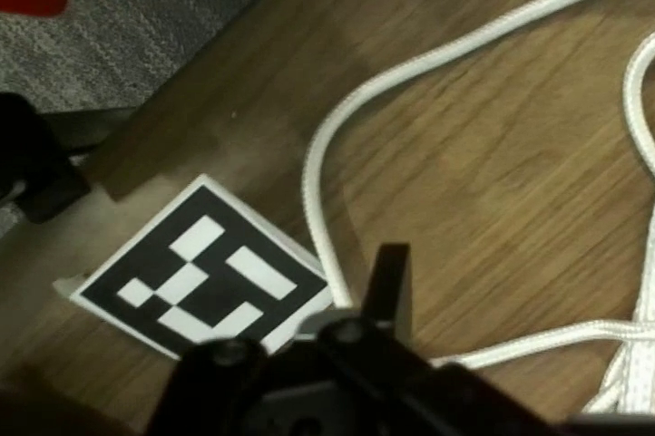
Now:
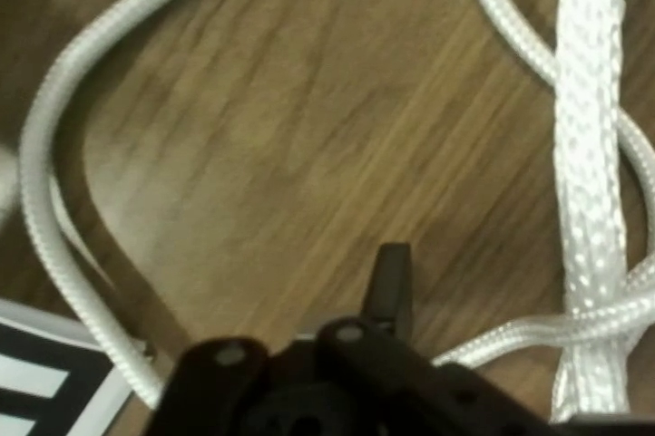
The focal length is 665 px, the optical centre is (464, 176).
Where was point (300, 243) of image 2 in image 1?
[465, 237]
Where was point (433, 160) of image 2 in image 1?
[566, 205]
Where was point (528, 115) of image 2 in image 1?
[635, 191]
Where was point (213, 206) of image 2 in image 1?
[417, 200]
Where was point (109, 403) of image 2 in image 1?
[308, 313]
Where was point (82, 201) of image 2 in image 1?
[333, 177]
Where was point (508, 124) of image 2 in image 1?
[620, 193]
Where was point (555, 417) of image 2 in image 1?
[599, 397]
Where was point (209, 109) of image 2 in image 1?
[434, 138]
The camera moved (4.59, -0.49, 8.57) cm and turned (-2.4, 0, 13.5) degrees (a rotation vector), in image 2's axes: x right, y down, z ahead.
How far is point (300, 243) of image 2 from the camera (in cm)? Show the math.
Same point in image 1: (465, 237)
Lens distortion: small
Without the rotation = (465, 237) rotated by (2.4, 0, -13.5) degrees = (476, 207)
Parallax in x = 476 - 300 = 176 px
Pixels from centre = 476 - 464 = 12 px
Depth = (focal length × move right - pixels from centre × move ahead) / parallax = (665 × 4.59 - 12 × 8.57) / 176 = (3052.35 - 102.84) / 176 = 2949.51 / 176 = 16.8 cm
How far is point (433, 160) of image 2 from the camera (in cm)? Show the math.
Same point in image 1: (566, 205)
Lens distortion: small
Without the rotation = (566, 205) rotated by (2.4, 0, -13.5) degrees = (567, 153)
Parallax in x = 567 - 433 = 134 px
Pixels from centre = 567 - 464 = 103 px
Depth = (focal length × move right - pixels from centre × move ahead) / parallax = (665 × 4.59 - 103 × 8.57) / 134 = (3052.35 - 882.71) / 134 = 2169.64 / 134 = 16.2 cm
